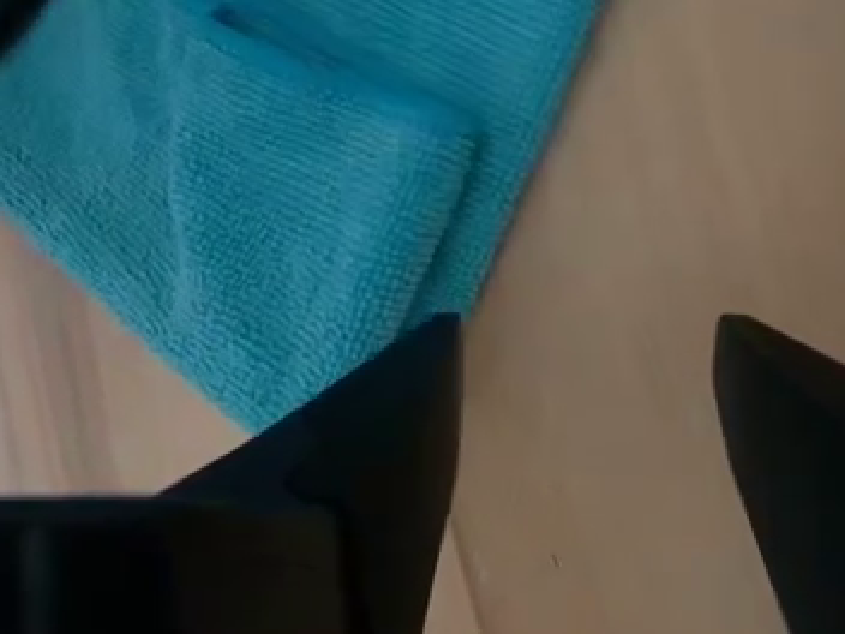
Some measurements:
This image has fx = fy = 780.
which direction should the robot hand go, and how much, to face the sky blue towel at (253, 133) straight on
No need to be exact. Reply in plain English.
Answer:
To face the sky blue towel at (253, 133) head-on, the hand should translate 3 inches left and 1 inch up.
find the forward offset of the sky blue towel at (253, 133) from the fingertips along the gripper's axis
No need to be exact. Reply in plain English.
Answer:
In the pointing direction, the distance still to close between the jaws and the sky blue towel at (253, 133) is 3 inches.
